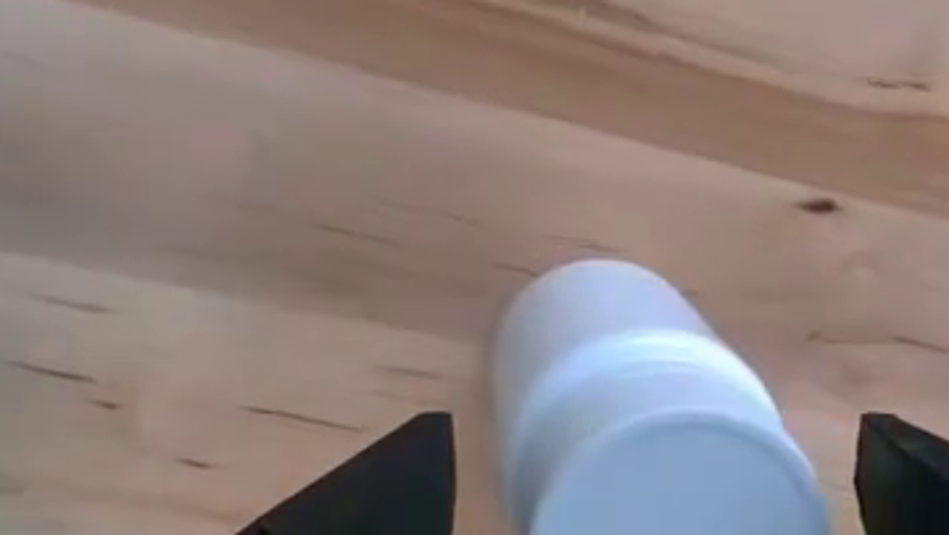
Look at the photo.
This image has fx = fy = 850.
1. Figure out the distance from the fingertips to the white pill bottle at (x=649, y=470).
0.7 in
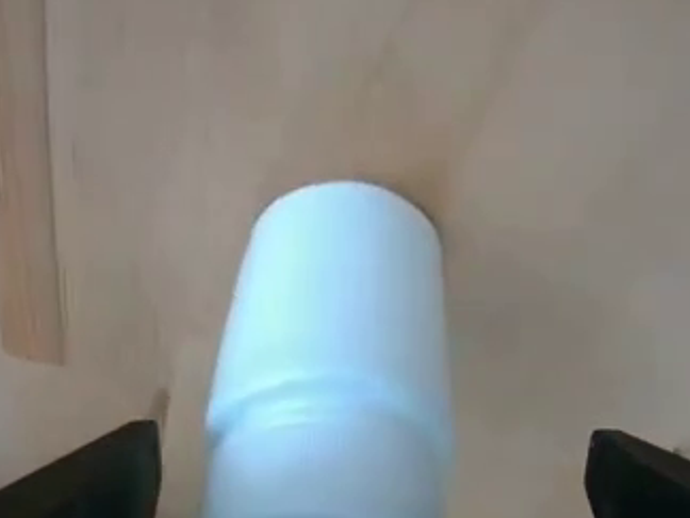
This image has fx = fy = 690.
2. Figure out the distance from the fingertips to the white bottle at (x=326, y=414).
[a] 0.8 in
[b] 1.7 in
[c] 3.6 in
a
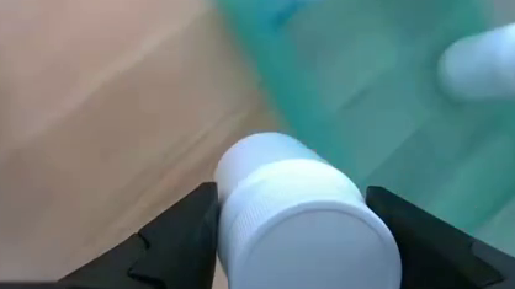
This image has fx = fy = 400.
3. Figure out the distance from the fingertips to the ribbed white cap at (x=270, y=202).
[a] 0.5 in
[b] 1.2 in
b
